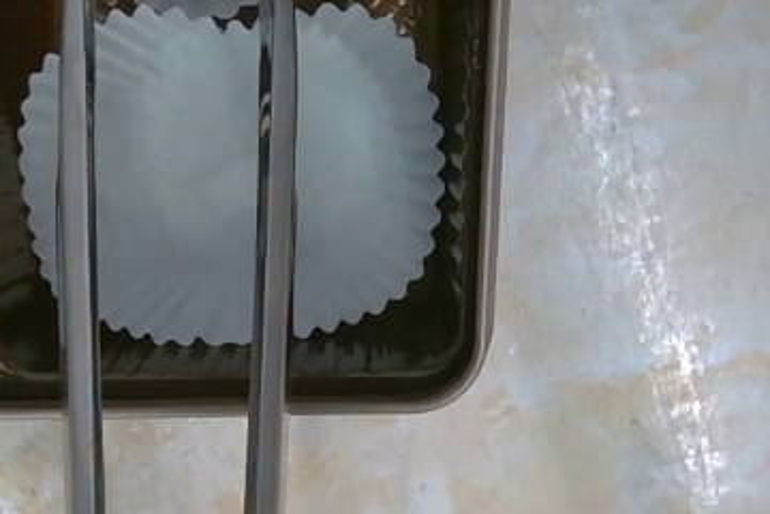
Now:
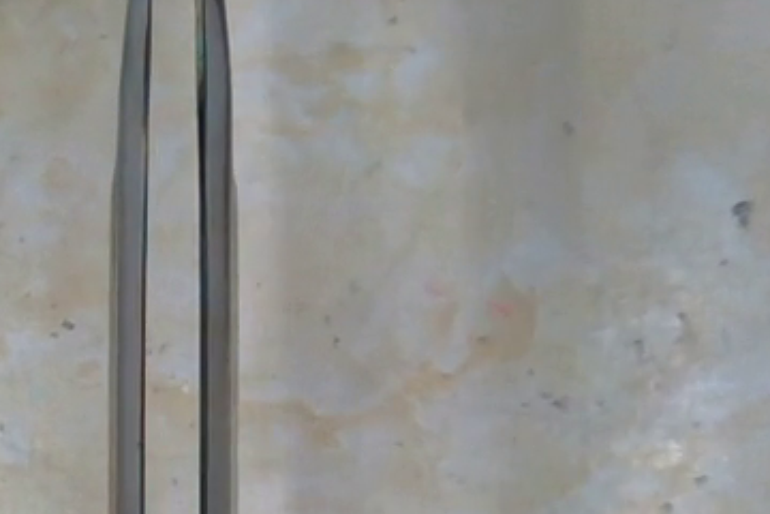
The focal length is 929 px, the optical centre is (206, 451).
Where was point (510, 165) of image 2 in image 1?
out of view
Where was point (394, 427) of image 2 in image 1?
out of view
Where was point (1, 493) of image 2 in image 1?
out of view
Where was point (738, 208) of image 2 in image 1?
out of view
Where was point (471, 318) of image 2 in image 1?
out of view
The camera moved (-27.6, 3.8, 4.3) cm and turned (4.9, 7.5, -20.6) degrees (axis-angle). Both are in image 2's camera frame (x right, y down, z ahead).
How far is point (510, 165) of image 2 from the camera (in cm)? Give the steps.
Match in image 1: out of view, so can't triangulate
Estimated depth: about 21.9 cm
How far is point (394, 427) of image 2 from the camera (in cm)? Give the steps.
Match in image 1: out of view, so can't triangulate
Estimated depth: about 23.8 cm
